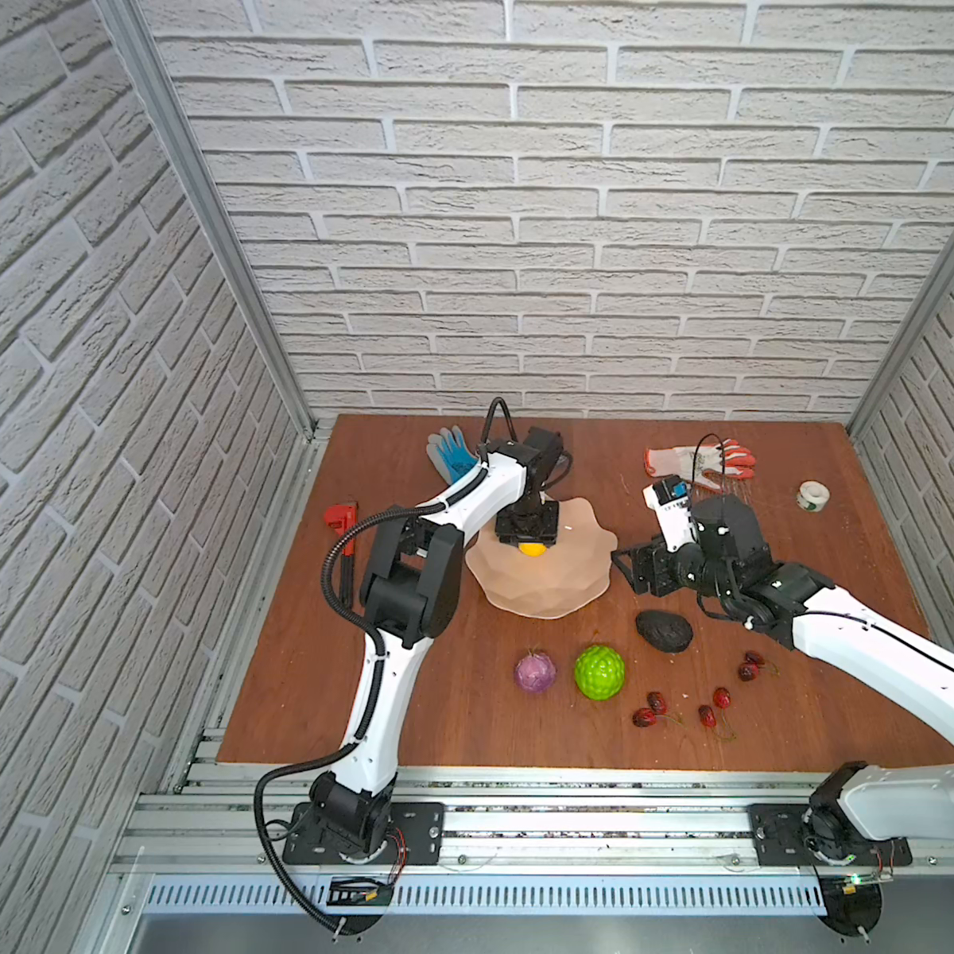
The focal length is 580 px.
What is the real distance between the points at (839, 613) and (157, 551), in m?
0.864
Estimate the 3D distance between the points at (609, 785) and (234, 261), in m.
1.019
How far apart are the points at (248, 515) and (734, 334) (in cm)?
97.9
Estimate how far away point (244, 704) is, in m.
0.862
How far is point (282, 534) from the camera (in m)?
1.082
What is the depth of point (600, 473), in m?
1.165
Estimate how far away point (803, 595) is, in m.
0.588
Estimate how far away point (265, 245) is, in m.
0.970
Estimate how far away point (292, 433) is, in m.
1.237
